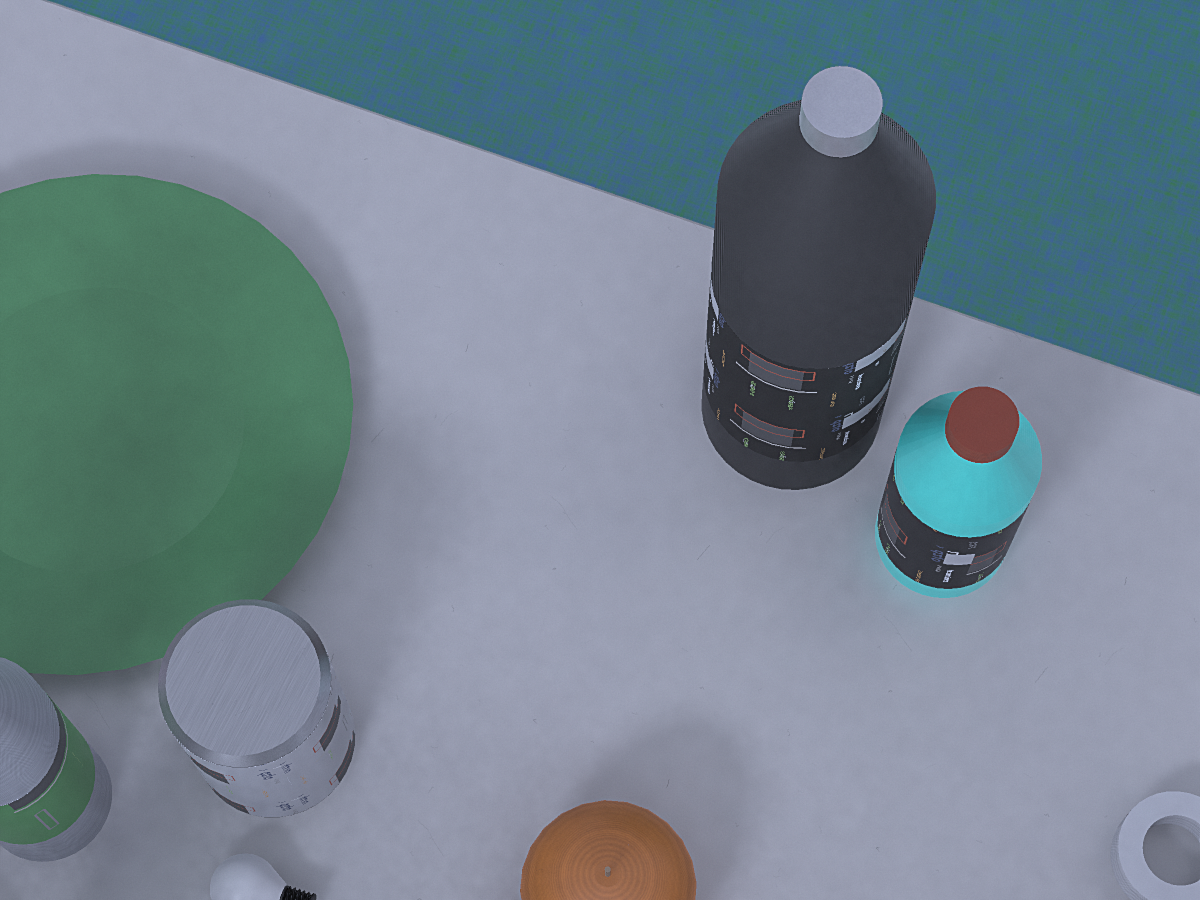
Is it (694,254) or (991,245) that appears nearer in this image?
(694,254)

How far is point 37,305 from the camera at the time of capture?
1245 millimetres

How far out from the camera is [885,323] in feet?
3.43

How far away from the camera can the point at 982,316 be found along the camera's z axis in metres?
1.93

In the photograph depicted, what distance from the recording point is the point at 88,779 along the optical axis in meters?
1.11

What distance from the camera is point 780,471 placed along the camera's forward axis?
1189 millimetres

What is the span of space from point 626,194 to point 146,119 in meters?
0.73

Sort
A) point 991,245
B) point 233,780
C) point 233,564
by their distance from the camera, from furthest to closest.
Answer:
point 991,245
point 233,564
point 233,780

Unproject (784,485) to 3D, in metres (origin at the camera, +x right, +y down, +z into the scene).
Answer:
(0.089, 0.017, 1.206)

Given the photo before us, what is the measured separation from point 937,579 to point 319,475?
296 millimetres

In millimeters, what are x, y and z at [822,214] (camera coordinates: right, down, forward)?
(86, -91, 967)

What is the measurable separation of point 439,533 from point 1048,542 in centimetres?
29.2

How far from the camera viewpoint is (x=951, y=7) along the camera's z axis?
2.02 meters

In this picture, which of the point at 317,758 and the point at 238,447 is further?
the point at 238,447

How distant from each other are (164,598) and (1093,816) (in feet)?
1.46

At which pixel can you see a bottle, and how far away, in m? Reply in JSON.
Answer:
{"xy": [957, 492], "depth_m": 1.081}

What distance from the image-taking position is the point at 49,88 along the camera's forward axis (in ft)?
4.24

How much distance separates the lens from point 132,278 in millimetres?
1247
